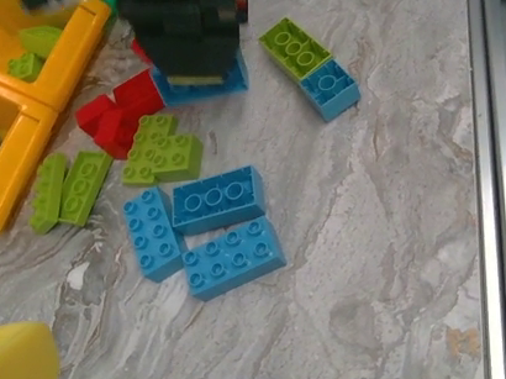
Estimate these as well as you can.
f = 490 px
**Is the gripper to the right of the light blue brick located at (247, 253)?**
Yes

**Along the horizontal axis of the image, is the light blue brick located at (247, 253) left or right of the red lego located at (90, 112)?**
right

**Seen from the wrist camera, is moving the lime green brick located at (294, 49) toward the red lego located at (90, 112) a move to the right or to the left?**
left

